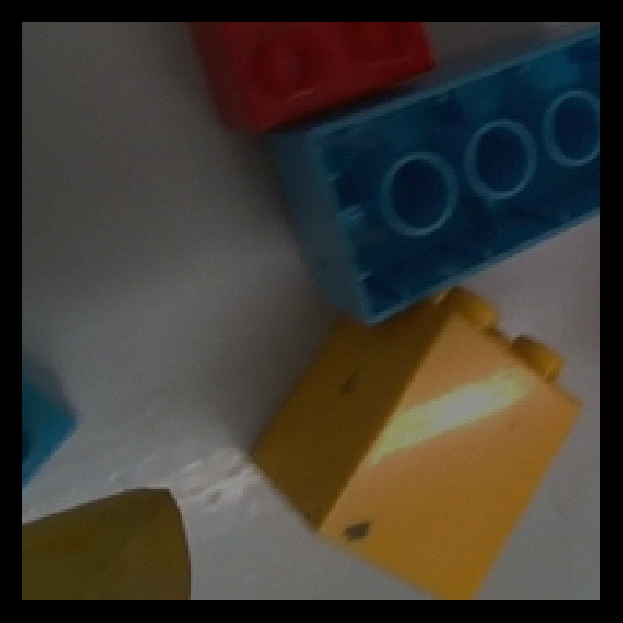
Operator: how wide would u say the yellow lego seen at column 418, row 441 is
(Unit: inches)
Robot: 1.7 inches
